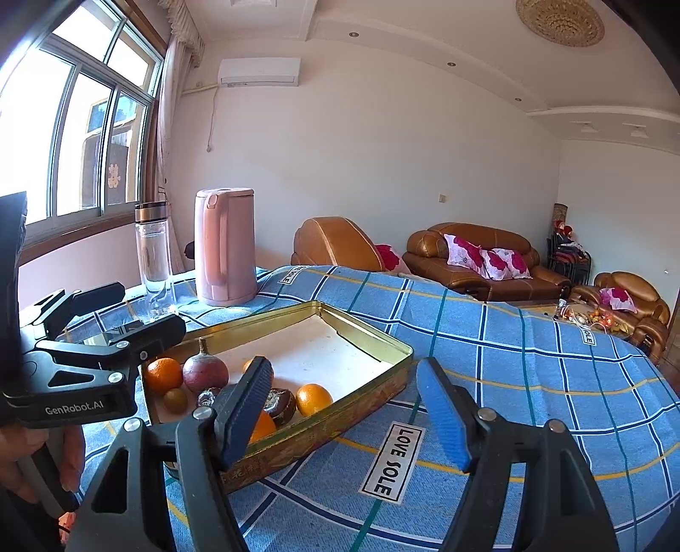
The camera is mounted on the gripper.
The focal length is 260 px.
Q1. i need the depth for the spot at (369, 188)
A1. I'd say 250 centimeters.

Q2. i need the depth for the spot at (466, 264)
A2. I'd say 223 centimeters.

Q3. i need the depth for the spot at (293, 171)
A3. I'd say 229 centimeters.

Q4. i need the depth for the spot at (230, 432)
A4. I'd say 7 centimeters.

